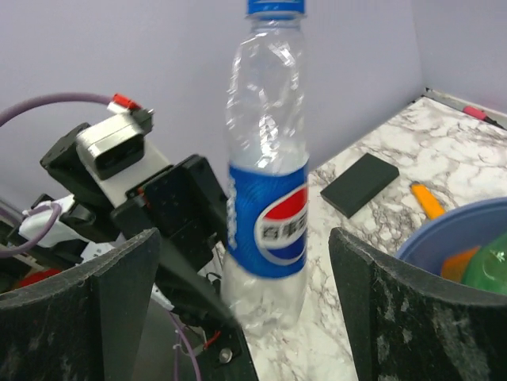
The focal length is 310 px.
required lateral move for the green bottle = right
